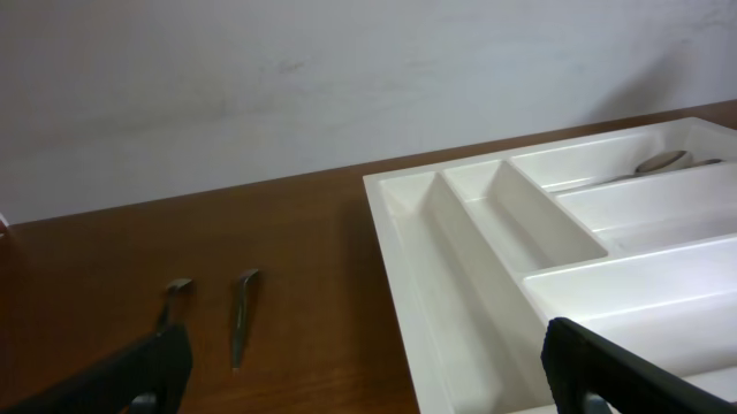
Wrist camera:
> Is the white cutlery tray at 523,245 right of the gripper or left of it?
right
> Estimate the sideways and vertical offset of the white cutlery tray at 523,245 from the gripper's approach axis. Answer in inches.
6.1 right; 5.1 down
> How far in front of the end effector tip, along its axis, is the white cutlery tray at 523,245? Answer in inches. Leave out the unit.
10.0
